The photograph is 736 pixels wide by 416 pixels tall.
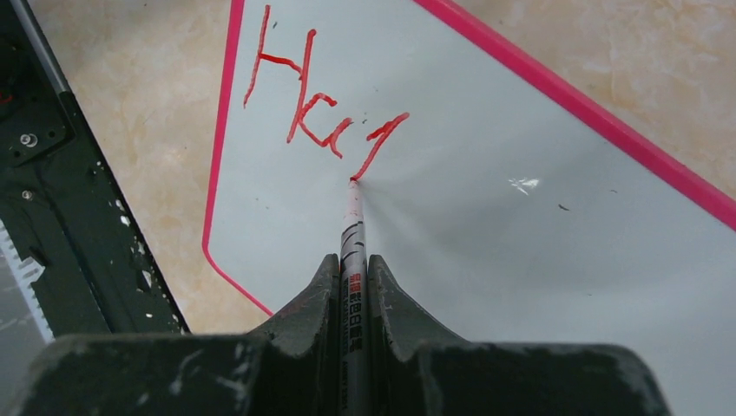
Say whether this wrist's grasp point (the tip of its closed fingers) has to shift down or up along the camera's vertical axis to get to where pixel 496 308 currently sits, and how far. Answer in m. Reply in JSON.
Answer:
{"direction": "down", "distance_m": 0.030}

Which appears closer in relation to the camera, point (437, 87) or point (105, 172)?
point (437, 87)

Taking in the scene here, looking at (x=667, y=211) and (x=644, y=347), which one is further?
(x=644, y=347)

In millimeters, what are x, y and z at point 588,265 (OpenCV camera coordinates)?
(90, 23, 153)

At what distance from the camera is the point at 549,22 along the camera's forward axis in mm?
342

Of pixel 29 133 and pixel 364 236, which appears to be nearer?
pixel 364 236

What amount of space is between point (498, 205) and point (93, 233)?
386mm

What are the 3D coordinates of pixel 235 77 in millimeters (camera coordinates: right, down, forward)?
(-68, -68, 192)

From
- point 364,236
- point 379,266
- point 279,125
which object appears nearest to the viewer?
point 379,266

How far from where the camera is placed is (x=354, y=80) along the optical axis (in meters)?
0.158

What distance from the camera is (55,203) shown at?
1.203 feet

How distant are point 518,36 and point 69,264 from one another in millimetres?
481

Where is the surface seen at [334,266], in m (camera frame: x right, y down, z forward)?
(-0.011, 0.019, 0.125)

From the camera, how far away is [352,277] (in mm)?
115

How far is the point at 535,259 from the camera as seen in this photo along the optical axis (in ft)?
0.539

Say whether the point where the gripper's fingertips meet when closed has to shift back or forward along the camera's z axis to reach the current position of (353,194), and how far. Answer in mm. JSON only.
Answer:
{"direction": "forward", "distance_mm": 25}

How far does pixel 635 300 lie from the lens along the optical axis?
0.151m

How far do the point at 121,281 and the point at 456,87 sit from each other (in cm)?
37.2

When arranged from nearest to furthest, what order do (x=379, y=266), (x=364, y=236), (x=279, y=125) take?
(x=379, y=266) → (x=364, y=236) → (x=279, y=125)

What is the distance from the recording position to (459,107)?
141mm

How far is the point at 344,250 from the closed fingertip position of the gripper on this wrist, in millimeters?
10

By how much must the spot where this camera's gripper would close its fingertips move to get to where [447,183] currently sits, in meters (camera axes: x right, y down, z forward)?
(0.039, -0.032, 0.015)

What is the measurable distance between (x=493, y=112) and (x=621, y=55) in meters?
0.292

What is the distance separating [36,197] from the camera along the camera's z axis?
0.366m

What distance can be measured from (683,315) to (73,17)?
1.761 ft

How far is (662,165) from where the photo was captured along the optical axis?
0.395 feet

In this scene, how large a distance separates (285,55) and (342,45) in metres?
0.032
